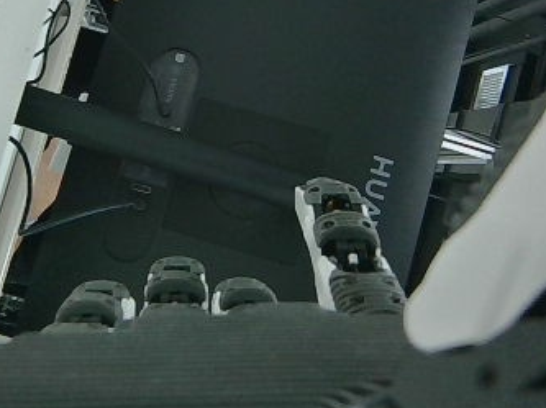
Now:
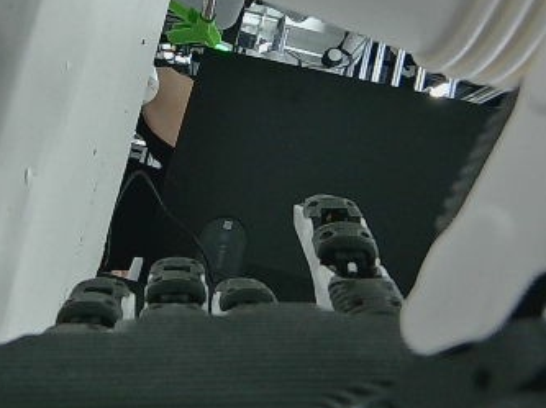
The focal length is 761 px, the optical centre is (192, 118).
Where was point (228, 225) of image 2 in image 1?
[181, 58]
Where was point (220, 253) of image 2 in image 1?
[171, 86]
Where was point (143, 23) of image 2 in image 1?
out of view
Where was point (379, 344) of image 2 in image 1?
on the gripper
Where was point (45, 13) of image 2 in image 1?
out of view
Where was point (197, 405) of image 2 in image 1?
on the gripper
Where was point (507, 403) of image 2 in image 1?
on the gripper
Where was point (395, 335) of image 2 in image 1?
on the gripper
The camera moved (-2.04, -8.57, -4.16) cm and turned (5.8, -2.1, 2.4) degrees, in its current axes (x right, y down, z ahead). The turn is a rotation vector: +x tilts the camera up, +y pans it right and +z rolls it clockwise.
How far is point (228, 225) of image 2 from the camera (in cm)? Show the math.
Match in image 1: (181, 58)
Lens distortion: small
Corrected for the turn = (181, 58) rotated by (-5.8, 2.1, -2.4) degrees = (208, 135)
Disparity in y = 135 - 225 = -90 px
Pixels from centre = 135 - 118 = 17 px
Depth = (focal length * move down - pixels from centre * move ahead) / disparity = (761 * (-8.57) - 17 * (-4.16)) / (-90) = (-6521.77 - (-70.72)) / (-90) = -6451.05 / (-90) = 71.7 cm
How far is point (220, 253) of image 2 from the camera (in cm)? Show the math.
Match in image 1: (171, 86)
Lens distortion: small
Corrected for the turn = (171, 86) rotated by (-5.8, 2.1, -2.4) degrees = (199, 163)
Disparity in y = 163 - 253 = -90 px
Pixels from centre = 163 - 118 = 45 px
Depth = (focal length * move down - pixels from centre * move ahead) / disparity = (761 * (-8.57) - 45 * (-4.16)) / (-90) = (-6521.77 - (-187.2)) / (-90) = -6334.57 / (-90) = 70.4 cm
